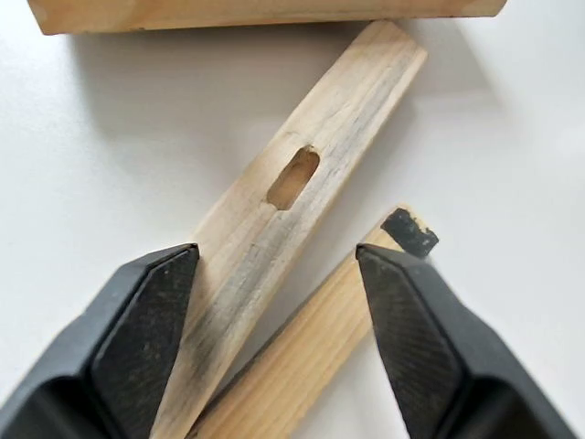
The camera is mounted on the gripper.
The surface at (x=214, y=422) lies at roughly 0.09 meters from the camera.
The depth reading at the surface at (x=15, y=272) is 0.09 meters.
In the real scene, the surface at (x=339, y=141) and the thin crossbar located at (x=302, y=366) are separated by 0.09 meters, point to point.
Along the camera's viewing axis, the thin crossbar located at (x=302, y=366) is 0.10 meters out.
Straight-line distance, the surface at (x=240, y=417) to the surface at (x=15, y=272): 0.09 meters.
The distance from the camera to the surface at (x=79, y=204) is 0.10 meters.
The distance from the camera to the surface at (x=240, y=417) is 0.09 meters.
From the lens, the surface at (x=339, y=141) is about 0.12 meters away.
